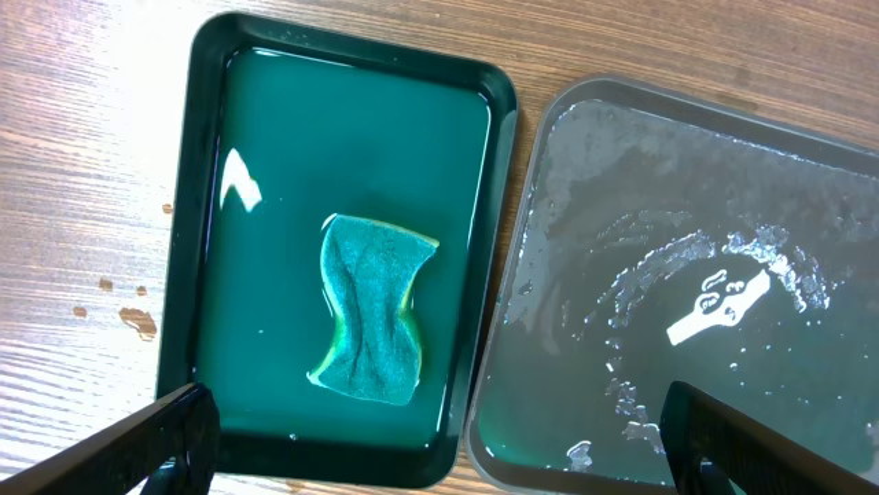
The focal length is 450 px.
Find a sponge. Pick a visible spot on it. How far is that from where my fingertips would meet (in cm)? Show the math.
Where the fingertips would meet: at (436, 406), depth ≈ 9.5 cm
Sponge: at (377, 253), depth ≈ 27.1 cm
Forward = object depth - fingertip depth = 27.1 - 9.5 = 17.6 cm
Right of the fingertips ≈ -3.8 cm
Down from the fingertips ≈ -3.1 cm
Distance = √(forward² + right² + down²) = √(17.6² + (-3.8)² + (-3.1)²) = 18.3 cm
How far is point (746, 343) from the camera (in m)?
0.34
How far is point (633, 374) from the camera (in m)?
0.34
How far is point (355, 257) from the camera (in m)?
0.27
